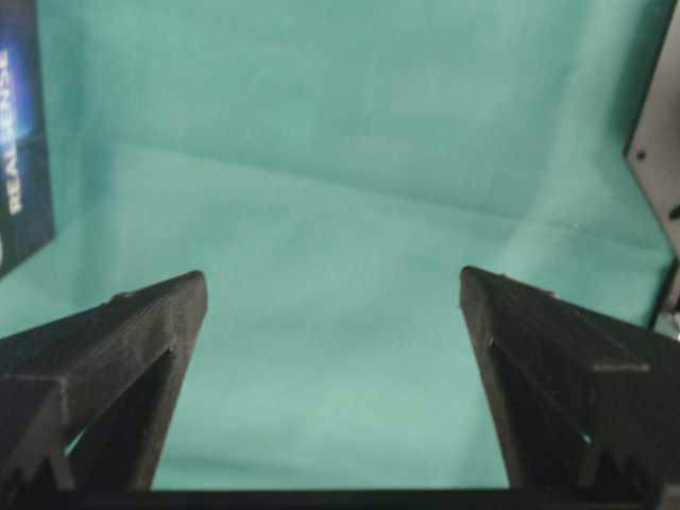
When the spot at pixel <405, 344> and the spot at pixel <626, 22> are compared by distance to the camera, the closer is the spot at pixel <626, 22>.
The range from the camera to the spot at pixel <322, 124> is 15.5in.
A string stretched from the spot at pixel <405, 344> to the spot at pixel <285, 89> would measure 6.8in.
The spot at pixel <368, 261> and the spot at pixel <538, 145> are 4.7in apart.
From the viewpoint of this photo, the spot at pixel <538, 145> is 15.4in away.
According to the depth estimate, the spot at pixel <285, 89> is 15.3in from the camera.
